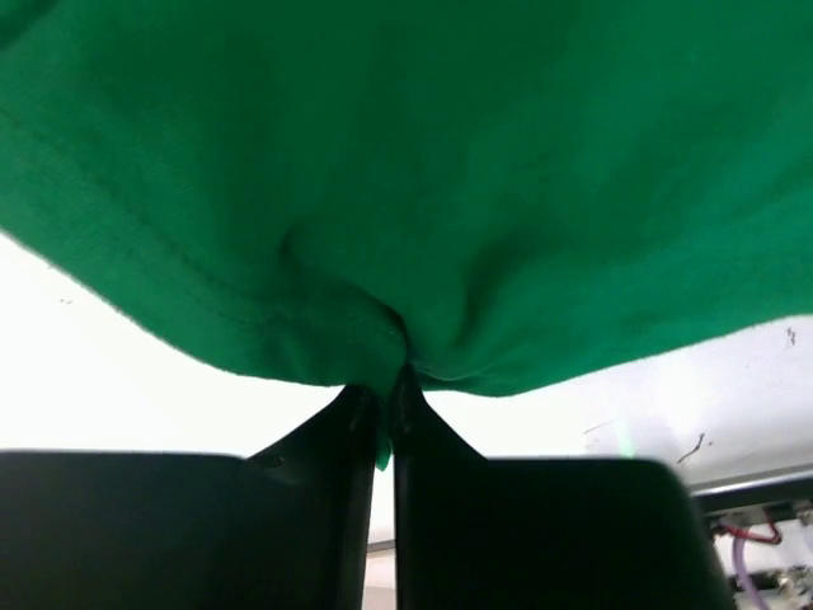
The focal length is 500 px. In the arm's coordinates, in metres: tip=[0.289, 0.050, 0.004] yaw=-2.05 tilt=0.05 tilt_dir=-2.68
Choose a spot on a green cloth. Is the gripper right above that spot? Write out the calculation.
Green cloth: pixel (506, 196)
Where the gripper would land: (386, 365)
Gap right in the picture ≈ 0.024 m
Gap up in the picture ≈ 0.069 m
Picture right, in the arm's axes = (cos(yaw), sin(yaw)) = (cos(-2.05), sin(-2.05)) = (-0.461, -0.887)
Picture up, in the arm's axes = (-sin(yaw), cos(yaw)) = (0.887, -0.461)
Move = gap right · picture right + gap up · picture up = 0.024 · (-0.461, -0.887) + 0.069 · (0.887, -0.461) = (0.050, -0.053) m
Goal = tip + move = (0.289, 0.050) + (0.050, -0.053) = (0.339, -0.003) m
Length of the move = √(0.050² + (-0.053)²) = 0.073 m
Lined up (within 0.02 m)? 0.073 ≥ 0.02, so no
